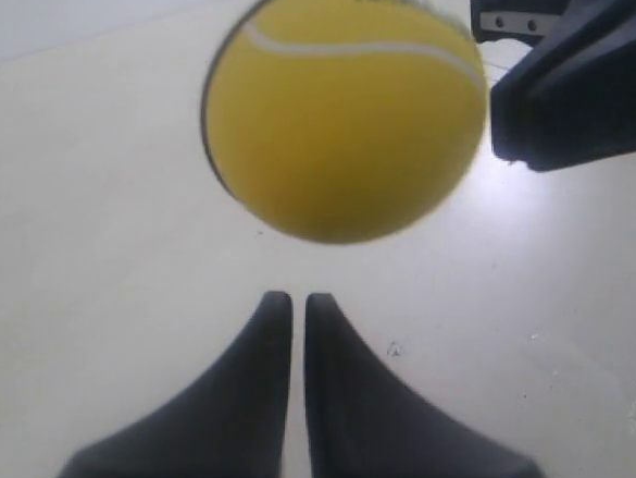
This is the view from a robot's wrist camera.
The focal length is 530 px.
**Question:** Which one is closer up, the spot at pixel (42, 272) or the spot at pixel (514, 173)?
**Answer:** The spot at pixel (42, 272)

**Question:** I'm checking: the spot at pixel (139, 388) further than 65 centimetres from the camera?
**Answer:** No

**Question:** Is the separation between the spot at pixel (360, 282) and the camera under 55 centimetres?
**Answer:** Yes

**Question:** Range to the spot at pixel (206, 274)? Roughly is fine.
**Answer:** 33 centimetres

